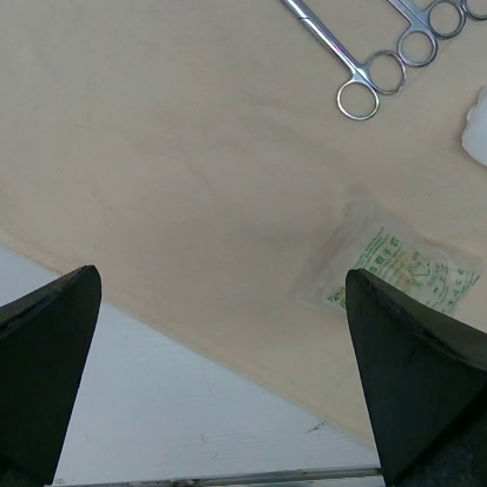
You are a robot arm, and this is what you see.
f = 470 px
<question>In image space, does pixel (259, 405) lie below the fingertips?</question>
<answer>Yes.</answer>
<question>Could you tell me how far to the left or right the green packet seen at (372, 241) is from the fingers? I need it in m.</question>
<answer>Looks like 0.094m to the right.</answer>
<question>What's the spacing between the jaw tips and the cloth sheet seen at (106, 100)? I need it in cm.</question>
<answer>Around 23.1cm, I'd say.</answer>
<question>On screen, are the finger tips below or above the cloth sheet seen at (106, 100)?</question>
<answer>The finger tips appear below the cloth sheet seen at (106, 100) in the image.</answer>
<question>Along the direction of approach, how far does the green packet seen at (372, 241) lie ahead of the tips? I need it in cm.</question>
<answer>Roughly 11.0cm ahead of the tips.</answer>
